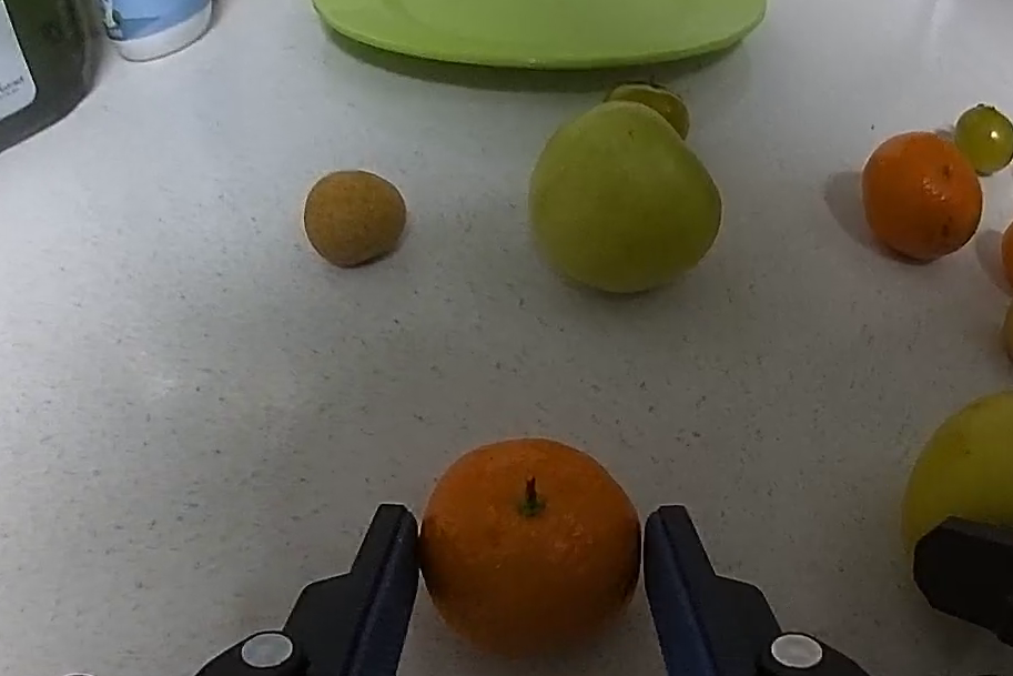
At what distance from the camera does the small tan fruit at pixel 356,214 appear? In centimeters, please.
17.8 cm
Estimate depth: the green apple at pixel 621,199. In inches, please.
6.1 in
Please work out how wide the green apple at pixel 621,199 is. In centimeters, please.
4.5 cm
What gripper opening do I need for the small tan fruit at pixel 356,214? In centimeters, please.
2.9 cm
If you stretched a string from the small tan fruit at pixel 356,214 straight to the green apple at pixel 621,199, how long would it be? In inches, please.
2.8 in
